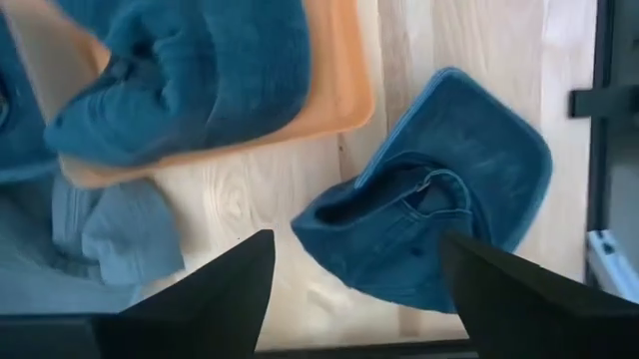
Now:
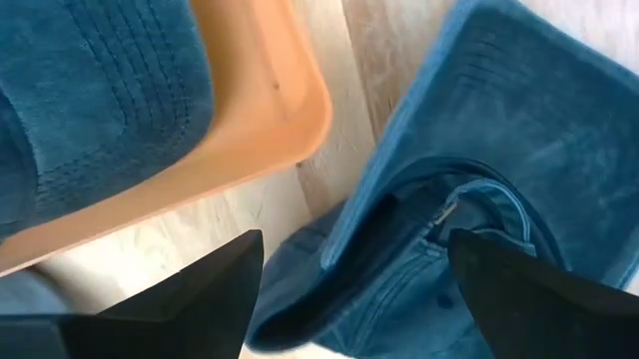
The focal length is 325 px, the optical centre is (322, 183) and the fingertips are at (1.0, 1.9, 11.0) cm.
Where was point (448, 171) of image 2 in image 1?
[427, 164]
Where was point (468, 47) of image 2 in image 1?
[445, 95]
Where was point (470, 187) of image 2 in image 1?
[438, 173]
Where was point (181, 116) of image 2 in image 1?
[286, 105]
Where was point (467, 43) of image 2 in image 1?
[441, 94]
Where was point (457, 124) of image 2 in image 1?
[435, 137]
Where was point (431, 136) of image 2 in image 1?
[419, 140]
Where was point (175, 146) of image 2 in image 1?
[273, 121]
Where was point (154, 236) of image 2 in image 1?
[238, 180]
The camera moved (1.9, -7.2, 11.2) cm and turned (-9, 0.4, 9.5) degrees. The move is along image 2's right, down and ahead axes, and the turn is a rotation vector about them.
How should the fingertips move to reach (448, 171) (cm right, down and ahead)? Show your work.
Match in image 1: (427, 164)
Lens distortion: small
With the camera's turn undone = (427, 164) rotated by (9, -0.4, -9.5) degrees = (418, 95)
Shift in y = 95 − 171 = -76 px
Pixels from centre = 95 − 183 = -88 px
Depth = (focal length × move down − pixels from centre × move ahead) / shift = (325 × (-7.2) − (-88) × 11.2) / (-76) = (-2340 − (-985.6)) / (-76) = -1354.4 / (-76) = 17.8 cm
Right of the camera = (x − centre x) × depth / focal length = (448 − 322) × 17.8 / 325 = 6.9 cm
Down from the camera = (y − centre y) × depth / focal length = (171 − 183) × 17.8 / 325 = -0.7 cm
Offset = (right, down, depth) − fingertips = (6.9, -0.7, 17.8) − (1.0, 1.9, 11.0) = (5.9, -2.6, 6.8) cm
Between the fingers? no
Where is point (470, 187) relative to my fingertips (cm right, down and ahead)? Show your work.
Match in image 1: (438, 173)
Lens distortion: small
With the camera's turn undone = (438, 173) rotated by (9, -0.4, -9.5) degrees = (430, 102)
Shift in y = 102 − 187 = -85 px
Pixels from centre = 102 − 183 = -81 px
Depth = (focal length × move down − pixels from centre × move ahead) / shift = (325 × (-7.2) − (-81) × 11.2) / (-85) = (-2340 − (-907.2)) / (-85) = -1432.8 / (-85) = 16.9 cm
Right of the camera ≈ 7.8 cm
Down from the camera ≈ 0.3 cm
Offset = (right, down, depth) − fingertips = (7.8, 0.3, 16.9) − (1.0, 1.9, 11.0) = (6.8, -1.6, 5.9) cm
Between the fingers? no
